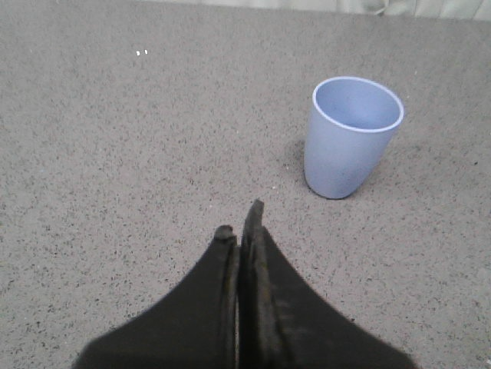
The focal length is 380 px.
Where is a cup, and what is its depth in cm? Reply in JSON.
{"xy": [357, 114], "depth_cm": 37.6}
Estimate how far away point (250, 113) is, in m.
0.480
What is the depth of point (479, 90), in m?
0.550
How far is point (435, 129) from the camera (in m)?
0.481
